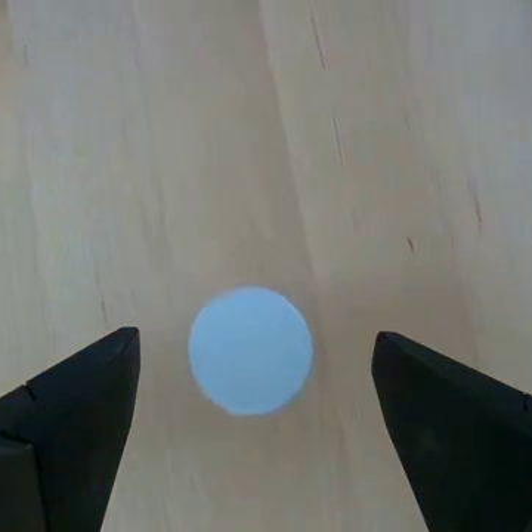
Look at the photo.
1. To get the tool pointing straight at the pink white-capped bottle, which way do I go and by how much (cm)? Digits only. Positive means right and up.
(-0.3, +0.6)
